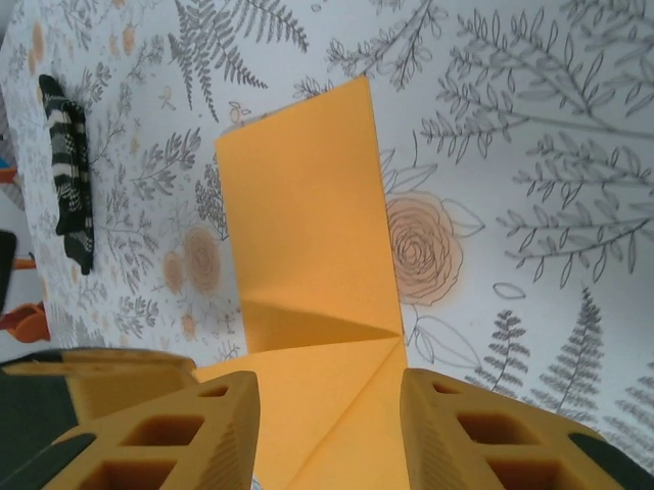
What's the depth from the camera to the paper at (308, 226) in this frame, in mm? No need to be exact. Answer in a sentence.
I'd say 176 millimeters.

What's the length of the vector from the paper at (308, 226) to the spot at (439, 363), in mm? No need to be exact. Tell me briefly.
Around 78 millimeters, point to point.

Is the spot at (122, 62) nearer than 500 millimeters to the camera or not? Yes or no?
Yes

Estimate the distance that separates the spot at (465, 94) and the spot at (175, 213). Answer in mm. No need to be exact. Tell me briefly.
Around 200 millimeters, point to point.

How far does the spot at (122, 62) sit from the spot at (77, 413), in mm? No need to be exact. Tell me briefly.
Close to 248 millimeters.

